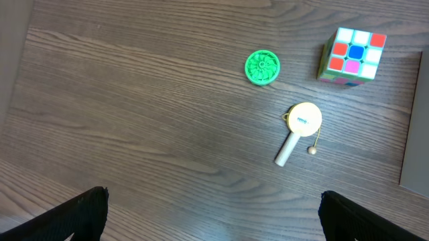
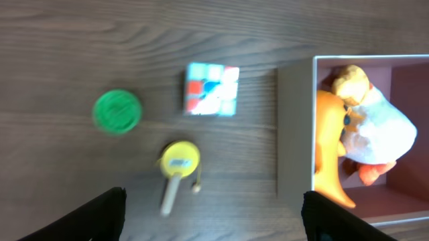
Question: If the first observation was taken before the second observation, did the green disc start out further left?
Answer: no

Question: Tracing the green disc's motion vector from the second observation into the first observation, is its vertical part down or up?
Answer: up

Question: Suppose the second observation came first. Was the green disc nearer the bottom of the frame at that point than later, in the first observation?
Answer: yes

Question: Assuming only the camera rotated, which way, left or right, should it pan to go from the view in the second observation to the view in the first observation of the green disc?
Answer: left

